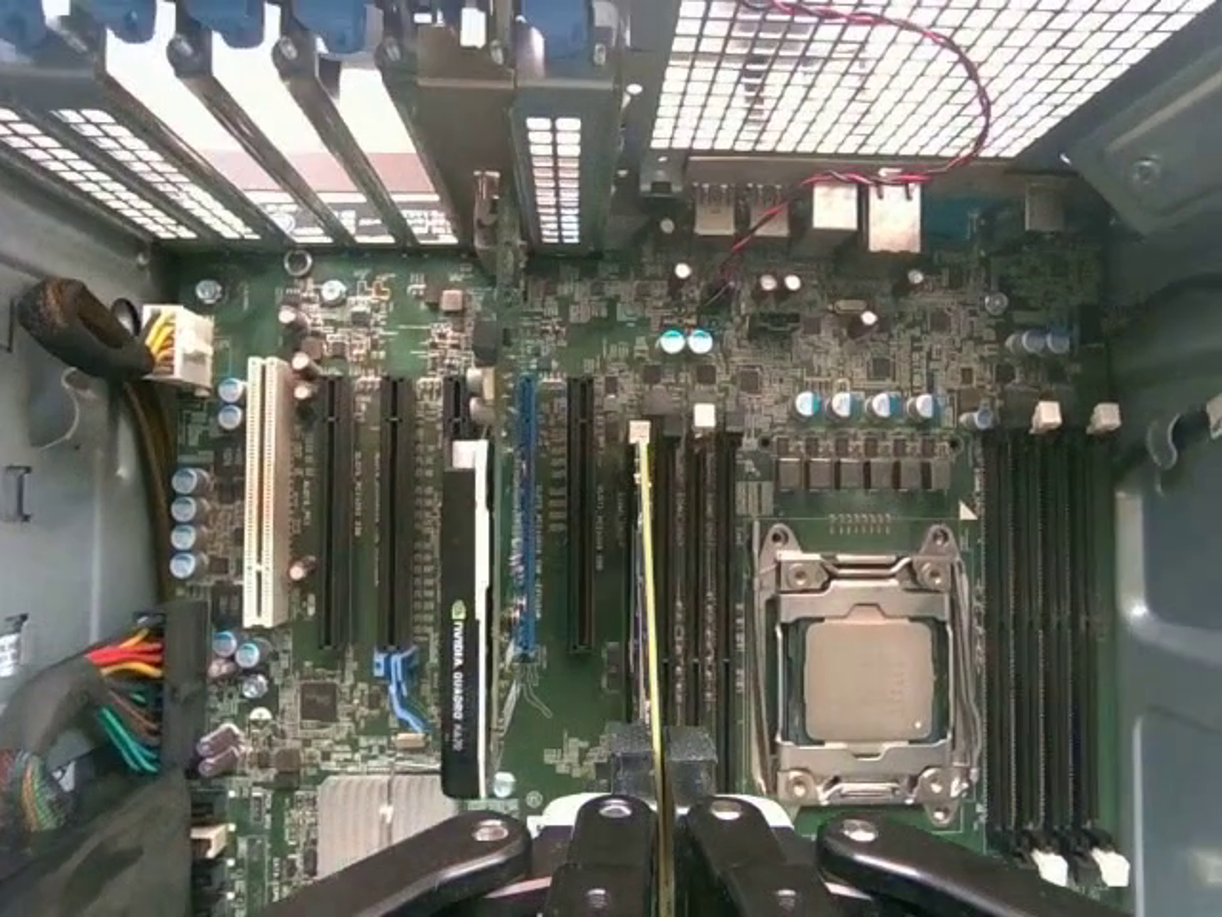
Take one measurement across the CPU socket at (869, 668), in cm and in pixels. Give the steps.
Actual span ≈ 8.4 cm
Edges: (859, 555), (881, 804)
Apparent span = √((881 - 859)² + (804 - 555)²) = 250 px
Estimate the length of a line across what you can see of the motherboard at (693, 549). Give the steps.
Actual span ≈ 31.1 cm
Edges: (184, 588), (1098, 519)
Apparent span = √((1098 - 184)² + (588 - 519)²) = 917 px
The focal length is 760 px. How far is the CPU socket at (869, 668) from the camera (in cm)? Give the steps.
Distance = focal length × actual span / apparent span = 760 × 8.4 / 250 = 25.5 cm
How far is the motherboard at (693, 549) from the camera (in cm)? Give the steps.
Distance = focal length × actual span / apparent span = 760 × 31.1 / 917 = 25.8 cm
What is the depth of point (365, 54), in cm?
14.8
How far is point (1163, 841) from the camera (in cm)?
24.6
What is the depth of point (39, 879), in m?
0.166
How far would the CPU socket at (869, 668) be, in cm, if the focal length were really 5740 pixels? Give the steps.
Distance = focal length × actual span / apparent span = 5740 × 8.4 / 250 = 192.9 cm
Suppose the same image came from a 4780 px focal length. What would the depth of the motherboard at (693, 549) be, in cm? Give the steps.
Distance = focal length × actual span / apparent span = 4780 × 31.1 / 917 = 162.1 cm
